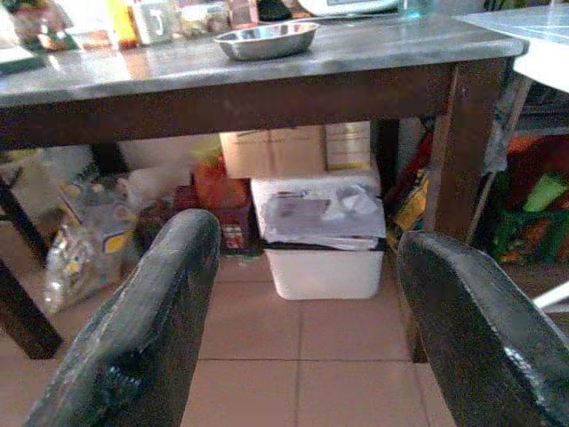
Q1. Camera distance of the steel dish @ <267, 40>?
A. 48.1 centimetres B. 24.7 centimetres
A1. A. 48.1 centimetres

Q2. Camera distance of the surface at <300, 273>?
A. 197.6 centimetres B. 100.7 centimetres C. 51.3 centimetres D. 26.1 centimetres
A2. B. 100.7 centimetres

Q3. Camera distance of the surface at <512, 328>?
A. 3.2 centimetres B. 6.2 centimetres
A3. B. 6.2 centimetres

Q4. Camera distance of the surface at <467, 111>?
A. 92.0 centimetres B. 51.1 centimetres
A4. B. 51.1 centimetres

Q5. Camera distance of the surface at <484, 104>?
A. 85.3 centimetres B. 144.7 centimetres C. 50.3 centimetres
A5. C. 50.3 centimetres

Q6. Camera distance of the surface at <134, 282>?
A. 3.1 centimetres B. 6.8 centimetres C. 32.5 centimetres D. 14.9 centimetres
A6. B. 6.8 centimetres

